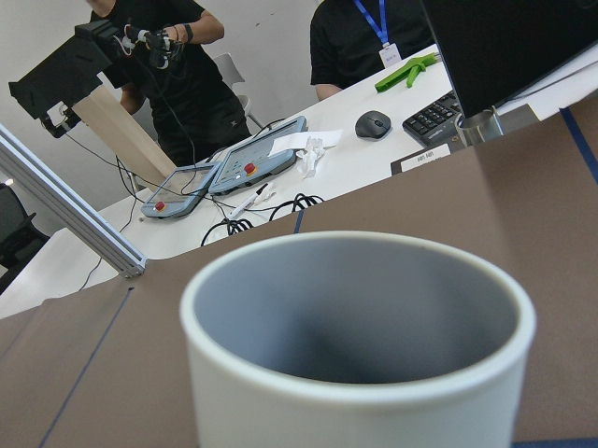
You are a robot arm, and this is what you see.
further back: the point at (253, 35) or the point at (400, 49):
The point at (253, 35)
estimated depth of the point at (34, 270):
69 inches
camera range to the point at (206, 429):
3 inches
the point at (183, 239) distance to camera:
46 inches
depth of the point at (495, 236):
19 inches
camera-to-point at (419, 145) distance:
34 inches
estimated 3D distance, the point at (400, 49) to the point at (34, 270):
64 inches
